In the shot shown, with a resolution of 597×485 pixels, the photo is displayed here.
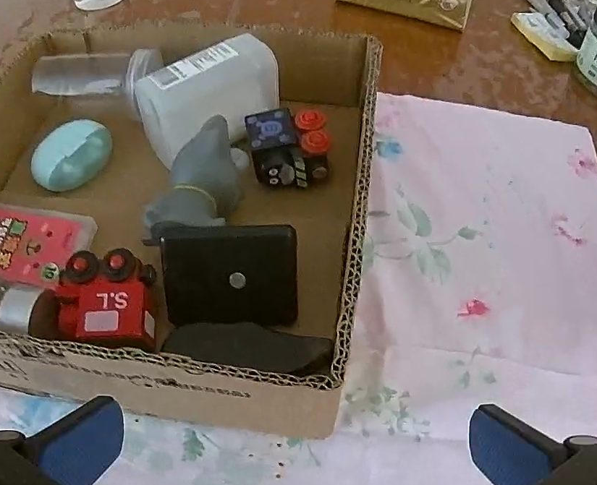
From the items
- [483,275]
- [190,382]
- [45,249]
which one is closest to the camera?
[190,382]

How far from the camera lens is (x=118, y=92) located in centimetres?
34.5

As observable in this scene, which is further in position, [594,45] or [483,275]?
[594,45]

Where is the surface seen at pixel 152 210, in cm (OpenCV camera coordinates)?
(-7.5, -1.7, 27.1)

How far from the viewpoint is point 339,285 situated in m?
0.29

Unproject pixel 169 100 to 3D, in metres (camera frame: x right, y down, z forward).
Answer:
(-0.074, -0.082, 0.298)

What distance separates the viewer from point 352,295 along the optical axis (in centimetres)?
22.0

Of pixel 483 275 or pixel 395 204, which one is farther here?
pixel 395 204

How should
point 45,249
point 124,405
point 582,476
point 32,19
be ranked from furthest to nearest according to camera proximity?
point 32,19 → point 45,249 → point 124,405 → point 582,476

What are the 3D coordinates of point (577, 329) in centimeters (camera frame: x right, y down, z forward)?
(17.0, 5.1, 29.4)

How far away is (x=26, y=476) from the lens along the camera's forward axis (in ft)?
0.23

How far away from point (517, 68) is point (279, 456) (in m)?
0.39

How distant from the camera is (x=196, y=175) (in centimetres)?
28.3

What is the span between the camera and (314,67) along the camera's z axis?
0.36m

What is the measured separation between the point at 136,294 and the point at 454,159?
239 millimetres

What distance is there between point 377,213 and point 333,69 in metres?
0.11

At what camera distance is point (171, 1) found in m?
0.50

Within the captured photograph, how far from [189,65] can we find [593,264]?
28.9cm

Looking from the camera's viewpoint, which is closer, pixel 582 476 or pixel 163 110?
pixel 582 476

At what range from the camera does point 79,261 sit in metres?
0.27

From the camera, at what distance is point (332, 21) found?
18.90 inches

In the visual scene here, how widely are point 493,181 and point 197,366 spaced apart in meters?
0.26

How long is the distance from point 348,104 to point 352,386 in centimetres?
20.8
